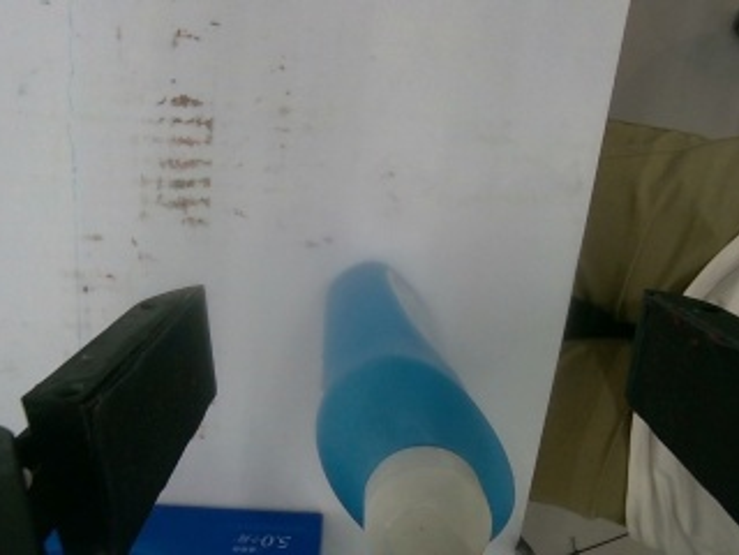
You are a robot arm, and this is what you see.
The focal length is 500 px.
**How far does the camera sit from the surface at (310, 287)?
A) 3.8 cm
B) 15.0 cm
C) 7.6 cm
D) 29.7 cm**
D) 29.7 cm

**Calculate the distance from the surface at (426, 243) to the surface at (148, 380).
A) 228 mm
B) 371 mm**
A) 228 mm

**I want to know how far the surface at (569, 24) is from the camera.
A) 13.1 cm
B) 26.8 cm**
B) 26.8 cm

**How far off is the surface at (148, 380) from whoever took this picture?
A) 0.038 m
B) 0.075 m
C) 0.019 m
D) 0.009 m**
B) 0.075 m

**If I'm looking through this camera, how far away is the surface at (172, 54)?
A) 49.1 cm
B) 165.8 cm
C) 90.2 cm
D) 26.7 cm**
D) 26.7 cm

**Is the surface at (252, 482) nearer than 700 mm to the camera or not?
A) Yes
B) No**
A) Yes

